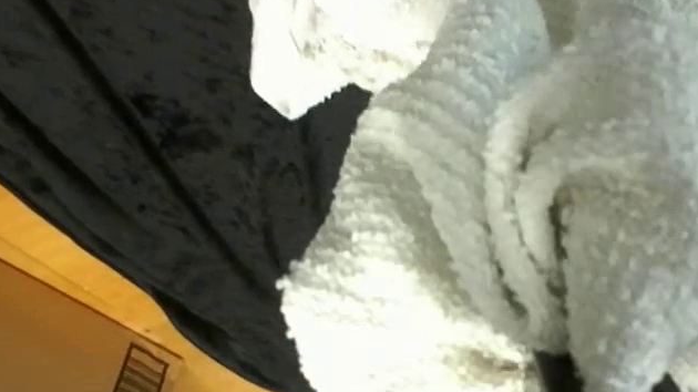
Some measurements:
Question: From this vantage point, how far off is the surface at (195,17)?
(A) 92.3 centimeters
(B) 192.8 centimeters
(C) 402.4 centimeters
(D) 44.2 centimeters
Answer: D

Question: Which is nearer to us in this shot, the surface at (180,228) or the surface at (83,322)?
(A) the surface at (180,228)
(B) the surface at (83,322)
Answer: A

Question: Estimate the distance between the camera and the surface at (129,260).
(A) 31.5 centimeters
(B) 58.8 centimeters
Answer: B

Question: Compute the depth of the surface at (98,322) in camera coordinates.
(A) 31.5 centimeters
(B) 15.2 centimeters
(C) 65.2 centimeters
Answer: C

